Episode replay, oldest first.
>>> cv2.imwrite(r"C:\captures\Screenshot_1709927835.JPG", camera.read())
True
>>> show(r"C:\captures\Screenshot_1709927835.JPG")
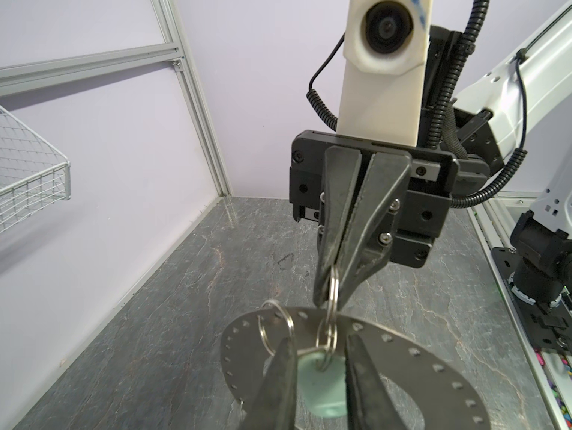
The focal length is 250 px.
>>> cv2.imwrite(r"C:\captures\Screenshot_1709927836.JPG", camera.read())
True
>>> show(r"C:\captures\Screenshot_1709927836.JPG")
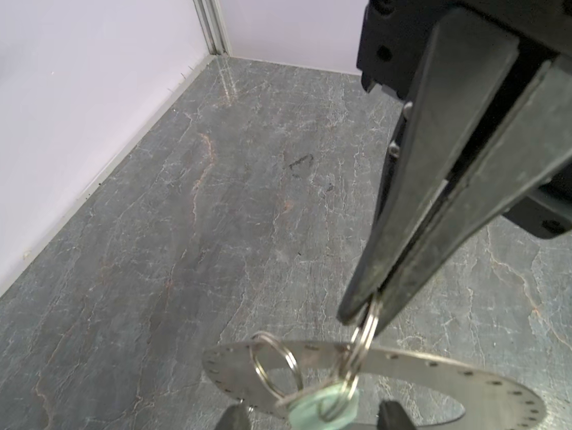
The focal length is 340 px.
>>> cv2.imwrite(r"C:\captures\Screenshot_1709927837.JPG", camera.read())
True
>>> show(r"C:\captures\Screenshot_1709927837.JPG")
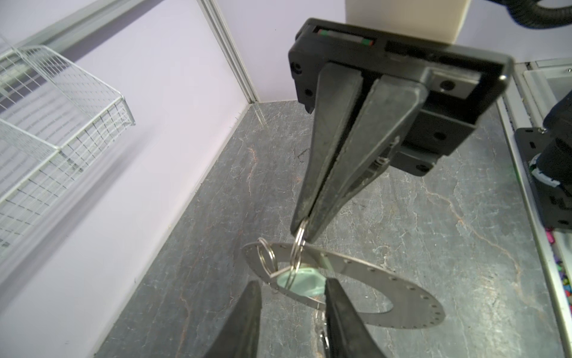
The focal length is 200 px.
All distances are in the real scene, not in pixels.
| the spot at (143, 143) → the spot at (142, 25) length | 25.8 cm |
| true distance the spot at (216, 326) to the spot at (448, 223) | 44.5 cm |
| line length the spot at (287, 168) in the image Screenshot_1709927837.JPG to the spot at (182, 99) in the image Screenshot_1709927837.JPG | 36.1 cm |
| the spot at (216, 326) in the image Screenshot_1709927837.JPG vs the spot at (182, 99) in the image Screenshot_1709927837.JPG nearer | The spot at (216, 326) in the image Screenshot_1709927837.JPG |
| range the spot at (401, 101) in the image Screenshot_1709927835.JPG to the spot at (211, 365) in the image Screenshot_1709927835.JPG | 44.3 cm |
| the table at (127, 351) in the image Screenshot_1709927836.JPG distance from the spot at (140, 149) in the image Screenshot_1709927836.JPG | 33.2 cm |
